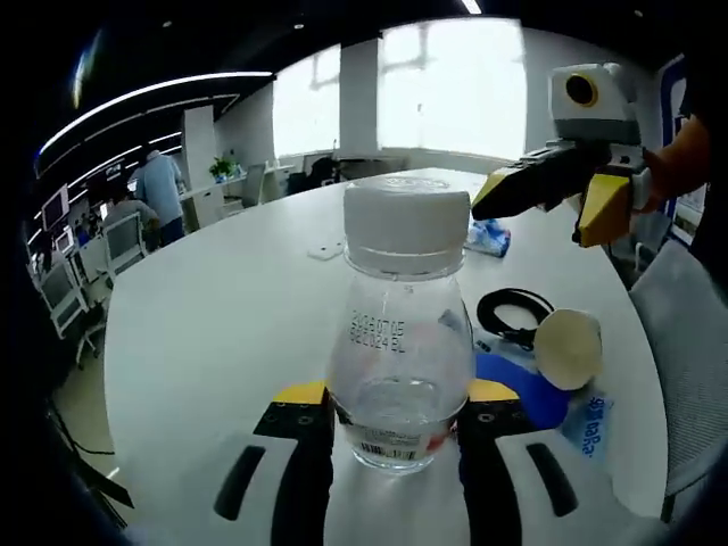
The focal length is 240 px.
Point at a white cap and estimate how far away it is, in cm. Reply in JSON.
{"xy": [405, 224], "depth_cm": 5.7}
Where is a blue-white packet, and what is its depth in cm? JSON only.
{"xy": [489, 238], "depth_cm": 42.5}
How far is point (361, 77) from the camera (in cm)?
227.6
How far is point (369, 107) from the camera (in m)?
2.455
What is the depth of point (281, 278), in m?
0.363
